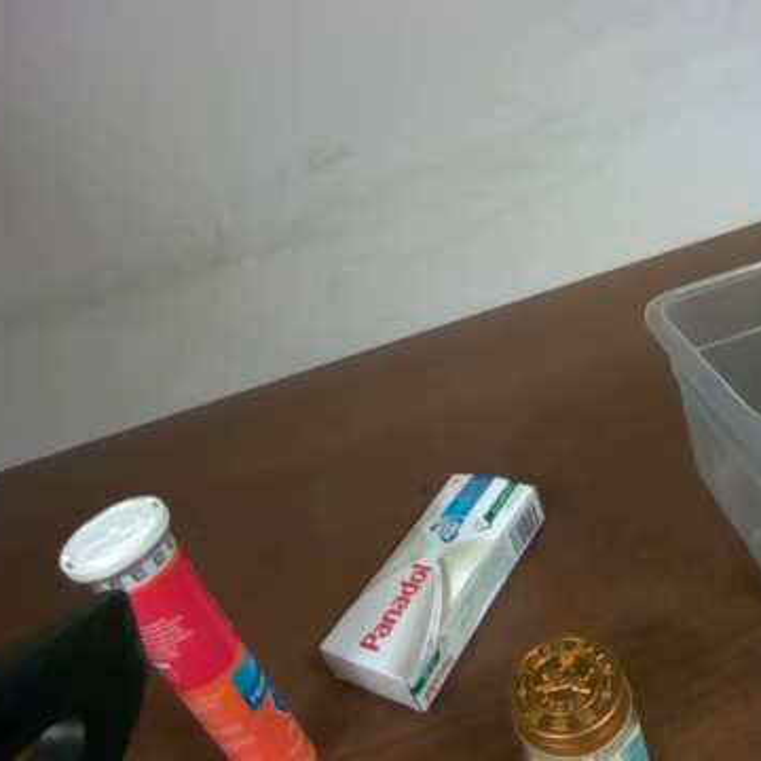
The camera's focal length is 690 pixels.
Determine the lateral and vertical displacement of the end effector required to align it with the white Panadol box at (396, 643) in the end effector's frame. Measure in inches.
left: 1.4 in / down: 6.0 in
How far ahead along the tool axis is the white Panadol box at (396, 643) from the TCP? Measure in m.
0.139 m
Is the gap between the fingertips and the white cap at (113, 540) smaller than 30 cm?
yes
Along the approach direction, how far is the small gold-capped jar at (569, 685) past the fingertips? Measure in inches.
3.1 in
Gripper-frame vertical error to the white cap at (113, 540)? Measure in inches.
down: 2.3 in
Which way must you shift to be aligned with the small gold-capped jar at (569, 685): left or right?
right
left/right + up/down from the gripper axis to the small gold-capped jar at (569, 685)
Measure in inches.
right: 1.1 in / down: 4.2 in
